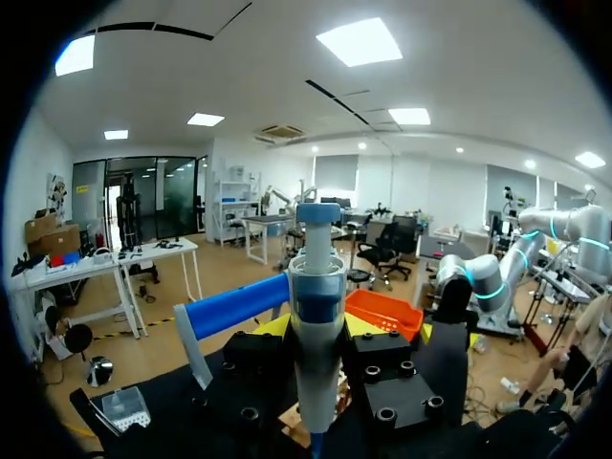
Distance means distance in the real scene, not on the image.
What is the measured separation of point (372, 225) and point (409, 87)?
2783 mm

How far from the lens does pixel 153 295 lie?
1.90 meters

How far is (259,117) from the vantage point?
3083 mm

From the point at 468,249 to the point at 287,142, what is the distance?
4698 millimetres

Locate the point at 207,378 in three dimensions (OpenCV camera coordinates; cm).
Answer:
(-21.0, 26.7, 28.1)

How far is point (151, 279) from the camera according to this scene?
226.1 cm

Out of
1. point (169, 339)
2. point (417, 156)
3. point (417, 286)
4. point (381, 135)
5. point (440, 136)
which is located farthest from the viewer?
point (417, 156)

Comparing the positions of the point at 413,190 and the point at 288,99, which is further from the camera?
the point at 413,190

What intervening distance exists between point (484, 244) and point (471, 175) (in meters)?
1.74

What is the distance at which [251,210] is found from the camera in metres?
5.07

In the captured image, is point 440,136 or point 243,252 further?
point 243,252

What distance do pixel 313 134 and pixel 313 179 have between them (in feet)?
7.84

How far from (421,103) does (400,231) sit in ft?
7.04

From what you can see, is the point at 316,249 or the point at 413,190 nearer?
the point at 316,249

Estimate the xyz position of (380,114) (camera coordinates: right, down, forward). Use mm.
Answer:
(1032, -2024, 2719)

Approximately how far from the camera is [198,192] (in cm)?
519.1

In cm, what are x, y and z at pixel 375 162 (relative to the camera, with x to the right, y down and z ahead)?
(166.1, -217.5, 526.0)

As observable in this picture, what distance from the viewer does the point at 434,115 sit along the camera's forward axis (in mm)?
2258

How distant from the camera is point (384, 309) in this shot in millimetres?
746

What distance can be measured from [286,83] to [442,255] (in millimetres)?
2625

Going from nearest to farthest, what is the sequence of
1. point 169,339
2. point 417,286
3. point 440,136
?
1. point 169,339
2. point 417,286
3. point 440,136

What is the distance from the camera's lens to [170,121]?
2.58 meters

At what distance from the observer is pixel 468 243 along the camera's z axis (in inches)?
155.25
